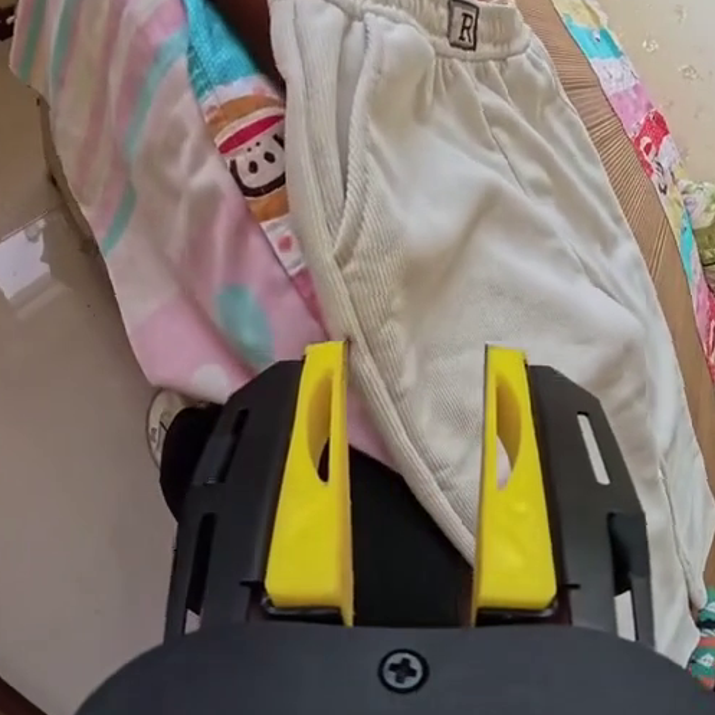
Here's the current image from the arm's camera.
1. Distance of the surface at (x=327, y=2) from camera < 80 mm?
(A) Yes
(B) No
(B)
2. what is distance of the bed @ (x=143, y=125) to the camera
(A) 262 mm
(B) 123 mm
(A)
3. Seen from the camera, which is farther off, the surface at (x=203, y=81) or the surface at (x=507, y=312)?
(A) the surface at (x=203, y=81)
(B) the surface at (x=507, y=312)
(B)
